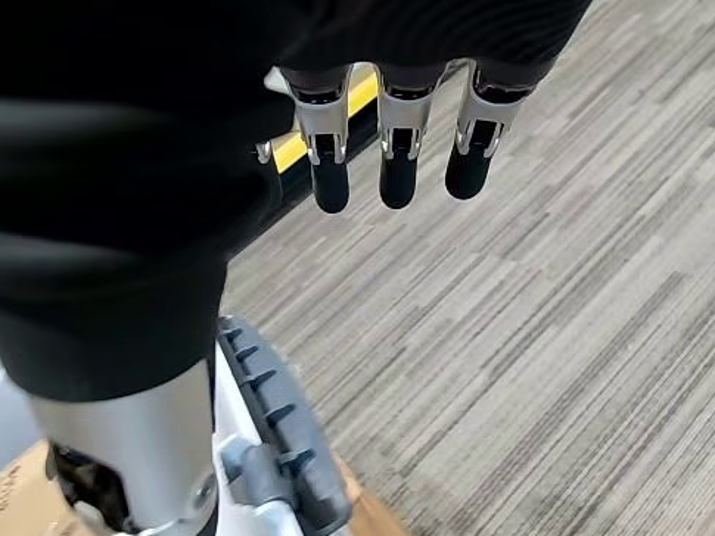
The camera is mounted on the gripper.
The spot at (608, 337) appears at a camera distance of 53.3 cm.
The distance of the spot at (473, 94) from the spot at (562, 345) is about 50.3 cm.
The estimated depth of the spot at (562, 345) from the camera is 55.9 cm.
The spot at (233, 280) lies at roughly 132.5 cm from the camera.
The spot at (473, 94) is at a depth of 13.0 cm.
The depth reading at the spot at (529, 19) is 7.5 cm.
